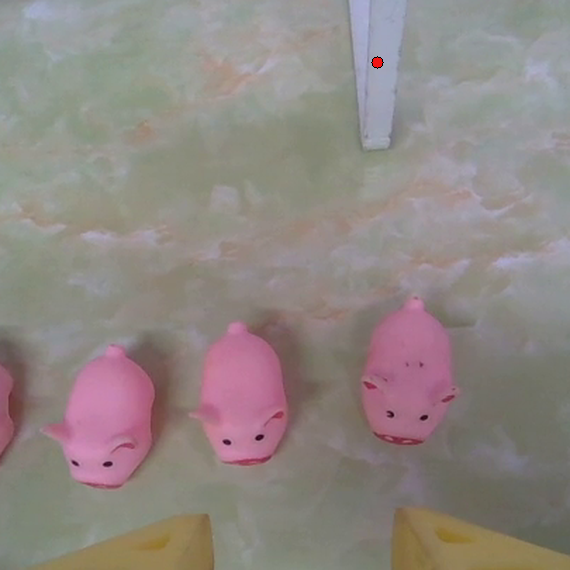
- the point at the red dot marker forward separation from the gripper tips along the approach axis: 148 mm
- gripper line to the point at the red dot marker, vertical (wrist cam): 75 mm up
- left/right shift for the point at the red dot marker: 29 mm to the right
